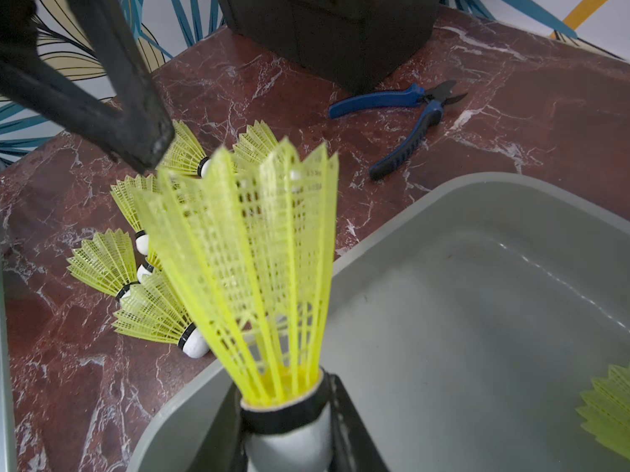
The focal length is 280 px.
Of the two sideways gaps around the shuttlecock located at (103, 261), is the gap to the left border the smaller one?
yes
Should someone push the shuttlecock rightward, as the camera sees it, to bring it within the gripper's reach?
yes
